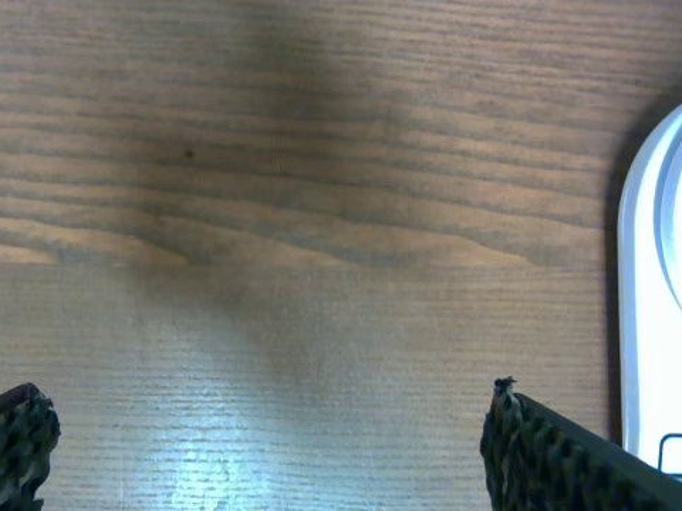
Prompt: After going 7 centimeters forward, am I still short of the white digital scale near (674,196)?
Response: Yes

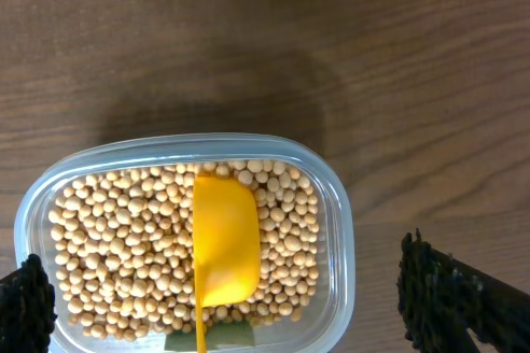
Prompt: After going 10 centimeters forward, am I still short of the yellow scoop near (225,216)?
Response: No

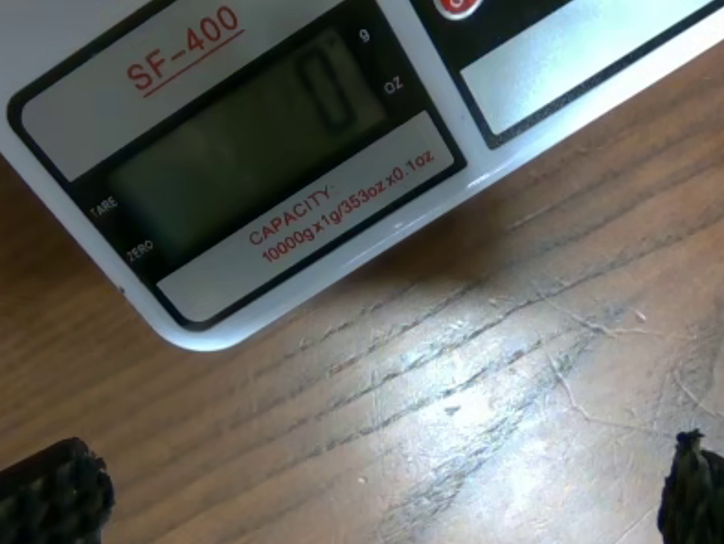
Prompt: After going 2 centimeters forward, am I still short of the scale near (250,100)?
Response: Yes

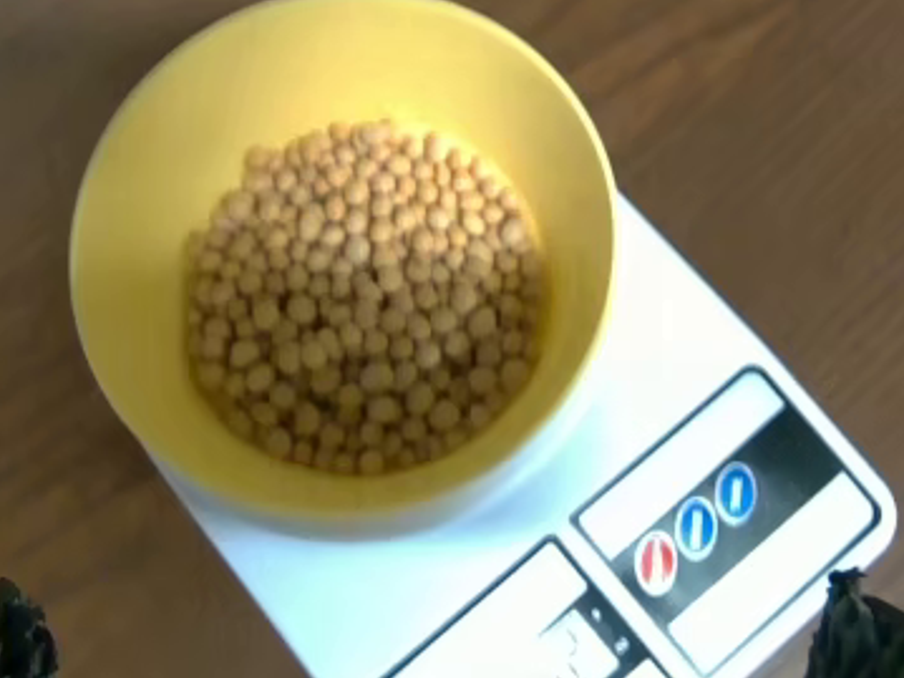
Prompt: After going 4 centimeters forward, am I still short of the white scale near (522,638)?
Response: Yes

